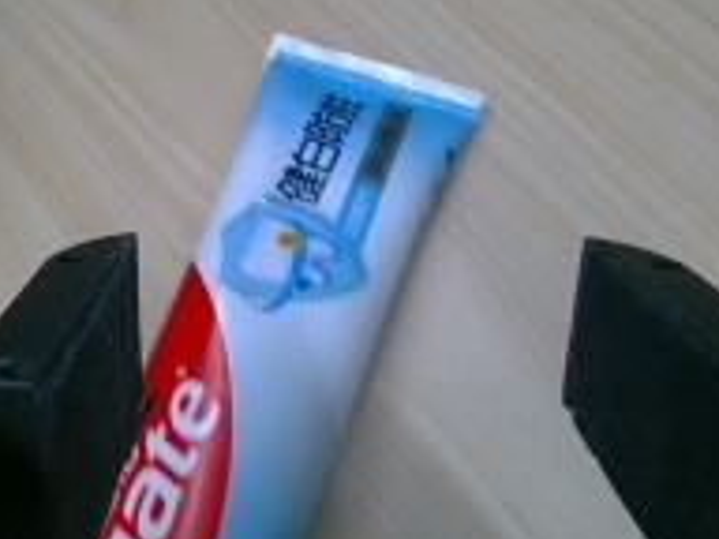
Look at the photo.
Estimate the real-world distance between point column 170, row 462 and point column 597, row 379. I need it in millimeters. Just the number.
80

Point to the tube, then give the depth in millimeters. If something is missing from the image, reply "not visible".
column 271, row 346, 161 millimetres

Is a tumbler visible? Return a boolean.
False

How far is point column 31, row 525 from me, looking through this camera? I need it in millimeters. Just the number.
68

